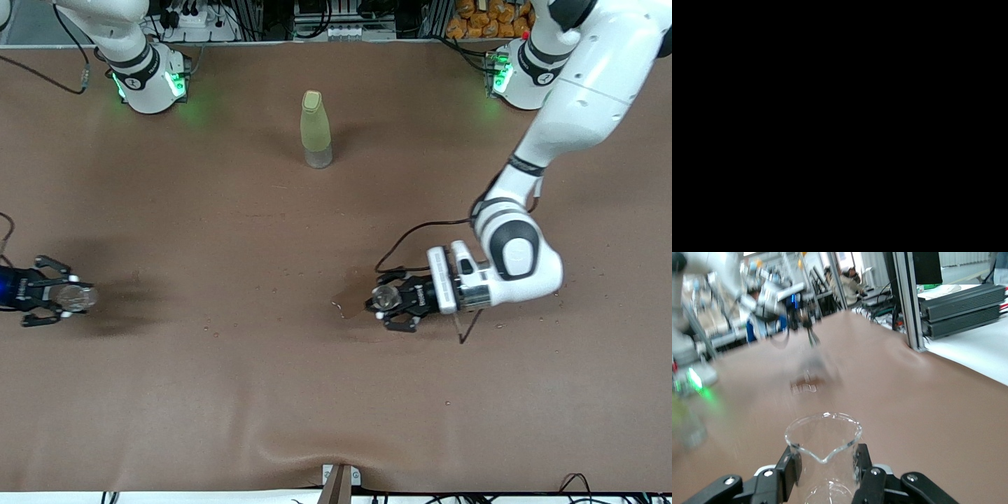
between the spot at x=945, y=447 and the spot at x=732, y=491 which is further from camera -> spot at x=945, y=447
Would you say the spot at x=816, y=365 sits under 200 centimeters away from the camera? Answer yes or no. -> yes
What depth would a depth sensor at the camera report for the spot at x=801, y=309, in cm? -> 60.4
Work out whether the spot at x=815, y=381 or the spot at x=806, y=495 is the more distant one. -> spot at x=815, y=381
